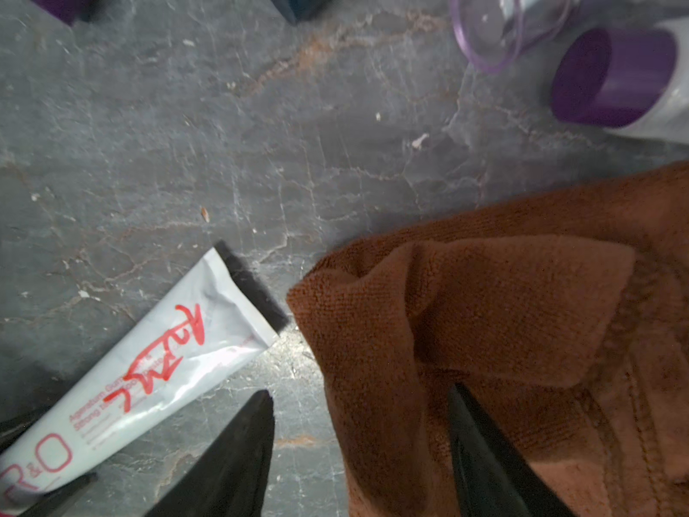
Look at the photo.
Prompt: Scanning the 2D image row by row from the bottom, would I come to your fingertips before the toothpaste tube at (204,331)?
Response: Yes.

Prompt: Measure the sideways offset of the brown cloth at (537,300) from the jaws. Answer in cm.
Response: Taken left-right from the claw, the brown cloth at (537,300) is located 5.1cm to the right.

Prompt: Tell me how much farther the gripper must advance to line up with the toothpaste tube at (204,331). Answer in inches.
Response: The along-axis distance from the fingertips to the toothpaste tube at (204,331) works out to 1.7in.

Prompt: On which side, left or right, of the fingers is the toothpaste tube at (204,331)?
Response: To reach the toothpaste tube at (204,331), the hand has to go left.

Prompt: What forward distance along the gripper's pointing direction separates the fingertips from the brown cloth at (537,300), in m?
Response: To be level with the brown cloth at (537,300), the gripper must still advance 0.007m.

